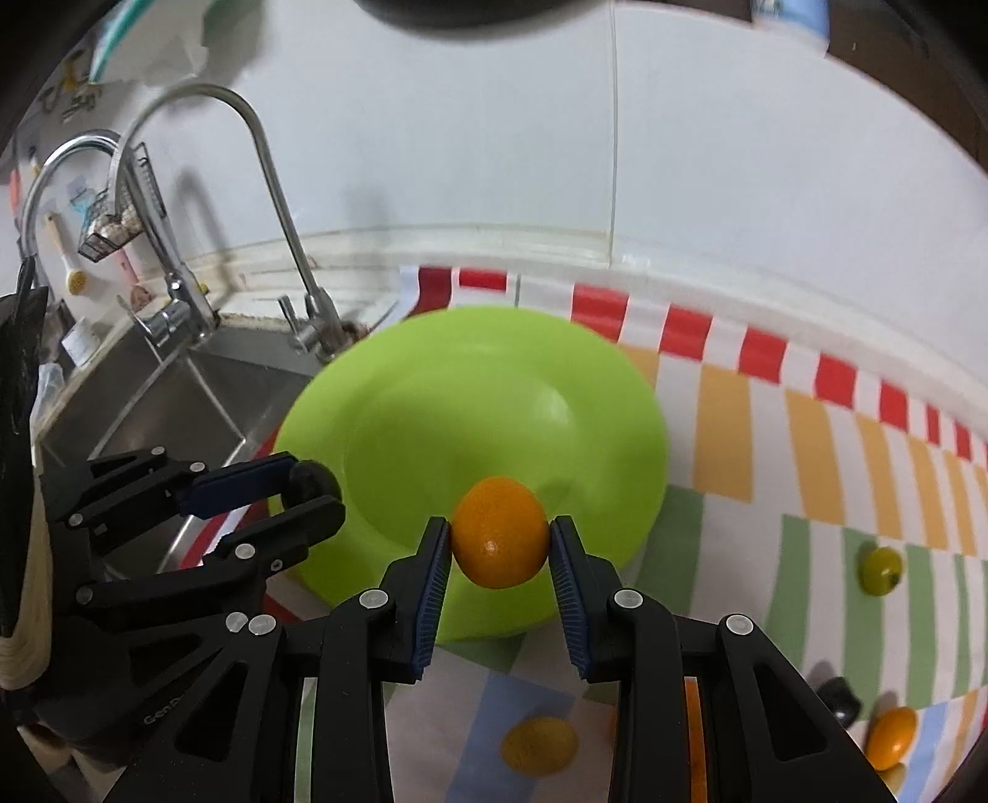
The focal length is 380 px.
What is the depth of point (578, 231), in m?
0.26
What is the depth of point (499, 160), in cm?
23.1
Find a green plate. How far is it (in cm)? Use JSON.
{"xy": [447, 399], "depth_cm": 23.0}
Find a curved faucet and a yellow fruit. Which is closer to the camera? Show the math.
Curved faucet: pixel (324, 333), depth ~ 28.6 cm
Yellow fruit: pixel (499, 519), depth ~ 11.3 cm
Compare the depths: 11.3 < 28.6
Closer: yellow fruit
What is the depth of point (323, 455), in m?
0.20
